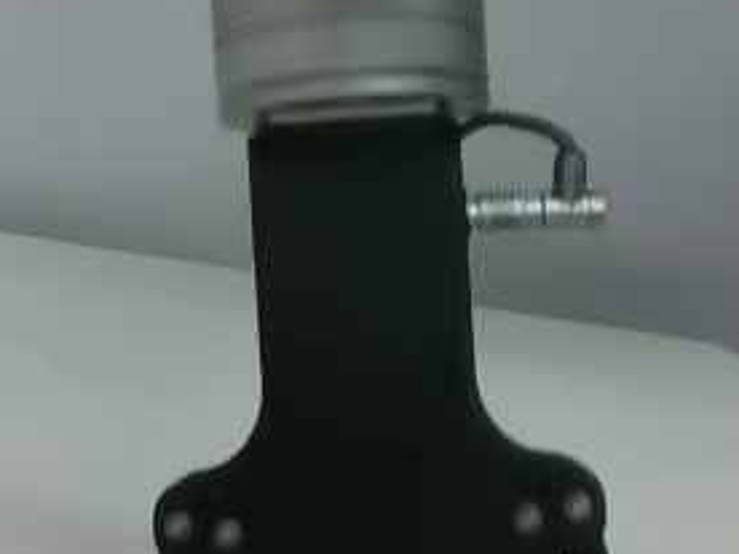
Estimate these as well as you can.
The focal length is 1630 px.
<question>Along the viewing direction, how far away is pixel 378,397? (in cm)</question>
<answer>About 31.8 cm</answer>
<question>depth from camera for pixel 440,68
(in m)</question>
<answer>About 0.311 m</answer>
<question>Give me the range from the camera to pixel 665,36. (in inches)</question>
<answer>About 33.2 in</answer>
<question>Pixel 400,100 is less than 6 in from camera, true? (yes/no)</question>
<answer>No</answer>
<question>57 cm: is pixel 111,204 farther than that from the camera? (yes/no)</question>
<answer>Yes</answer>
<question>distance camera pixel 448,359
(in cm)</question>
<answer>About 31.7 cm</answer>
